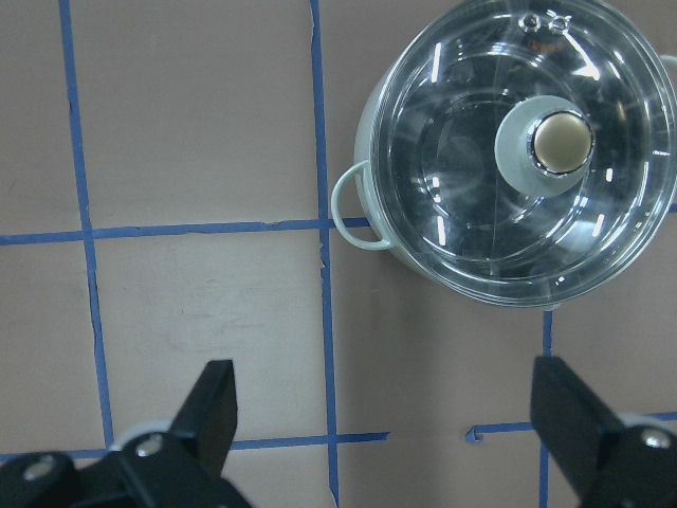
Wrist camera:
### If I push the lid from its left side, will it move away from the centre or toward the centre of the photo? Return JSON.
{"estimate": "away from the centre"}

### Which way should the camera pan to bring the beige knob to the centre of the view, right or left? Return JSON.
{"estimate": "right"}

